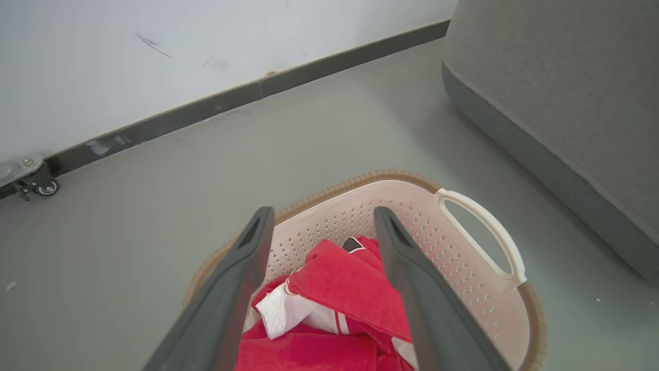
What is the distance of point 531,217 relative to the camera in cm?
43.0

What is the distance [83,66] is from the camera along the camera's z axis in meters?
0.403

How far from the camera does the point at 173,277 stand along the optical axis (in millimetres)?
398

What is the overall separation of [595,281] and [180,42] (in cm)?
80.7

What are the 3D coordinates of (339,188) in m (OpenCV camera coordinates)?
(0.012, 0.009, 0.276)

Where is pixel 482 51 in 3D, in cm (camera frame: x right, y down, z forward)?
(23.9, -19.9, 38.0)

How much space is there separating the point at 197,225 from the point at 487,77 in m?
0.545

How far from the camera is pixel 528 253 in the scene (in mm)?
398

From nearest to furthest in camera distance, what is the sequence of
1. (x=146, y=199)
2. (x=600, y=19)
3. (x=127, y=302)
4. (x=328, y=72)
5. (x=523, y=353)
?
(x=523, y=353)
(x=600, y=19)
(x=127, y=302)
(x=146, y=199)
(x=328, y=72)

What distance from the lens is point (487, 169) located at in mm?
483

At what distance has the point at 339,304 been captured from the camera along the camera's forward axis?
20.9 centimetres

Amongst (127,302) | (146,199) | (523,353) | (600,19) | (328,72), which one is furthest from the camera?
(328,72)

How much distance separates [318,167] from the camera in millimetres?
503

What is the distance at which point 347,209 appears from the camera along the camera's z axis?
0.310 m

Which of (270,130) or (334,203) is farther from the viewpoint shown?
(270,130)

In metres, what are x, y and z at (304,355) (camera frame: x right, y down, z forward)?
(-0.025, 0.182, 0.257)

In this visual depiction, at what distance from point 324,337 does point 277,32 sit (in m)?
0.551

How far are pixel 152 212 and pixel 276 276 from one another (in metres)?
0.292

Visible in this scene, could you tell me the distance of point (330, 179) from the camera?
0.487m

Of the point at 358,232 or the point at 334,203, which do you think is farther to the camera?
the point at 358,232

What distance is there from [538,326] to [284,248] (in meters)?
0.255

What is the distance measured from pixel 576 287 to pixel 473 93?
0.348 meters

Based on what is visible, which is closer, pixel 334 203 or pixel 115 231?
pixel 334 203
